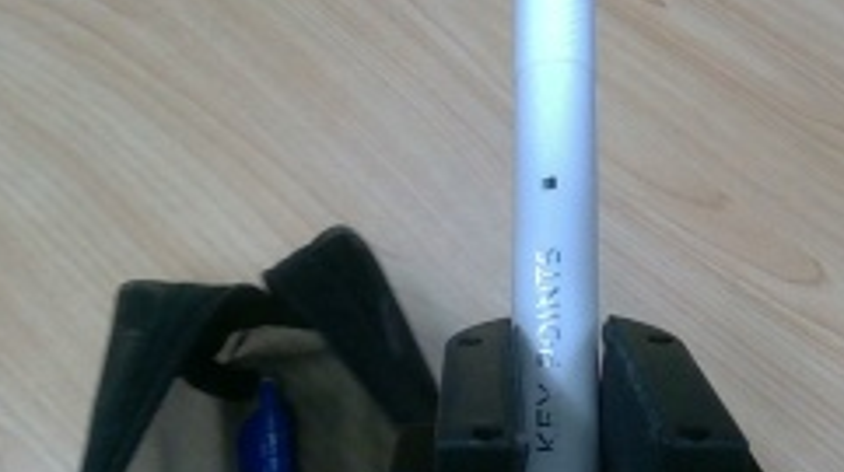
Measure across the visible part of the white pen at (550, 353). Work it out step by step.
Physical size: about 1.1 cm
Edges: (516, 353), (597, 353)
Size in the image = 597 - 516 = 81 px
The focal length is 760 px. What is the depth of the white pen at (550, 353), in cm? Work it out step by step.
Depth = focal length * physical size / size in the image = 760 * 1.1 / 81 = 10.3 cm
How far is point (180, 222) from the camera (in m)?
0.265
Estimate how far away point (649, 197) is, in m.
0.267
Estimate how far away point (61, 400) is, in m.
0.240
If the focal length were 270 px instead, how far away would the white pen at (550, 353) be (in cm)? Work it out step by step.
Depth = focal length * physical size / size in the image = 270 * 1.1 / 81 = 3.7 cm
